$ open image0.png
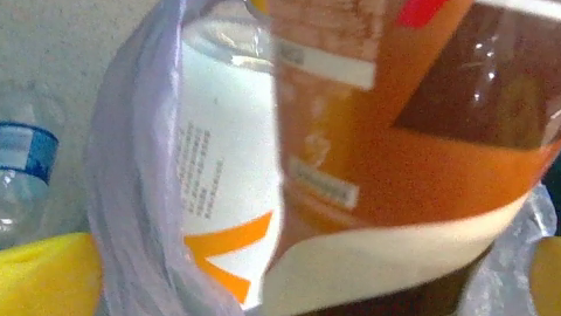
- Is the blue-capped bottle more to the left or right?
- left
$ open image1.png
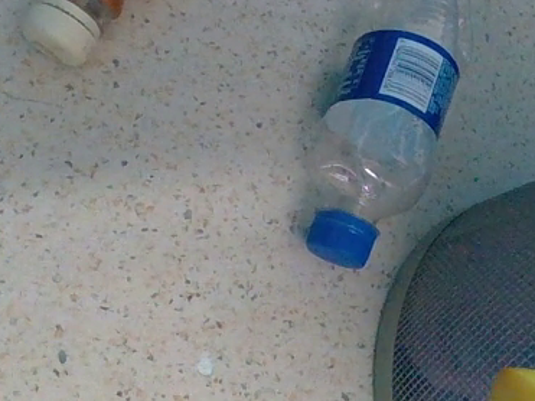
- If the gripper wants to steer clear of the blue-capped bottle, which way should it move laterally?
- left
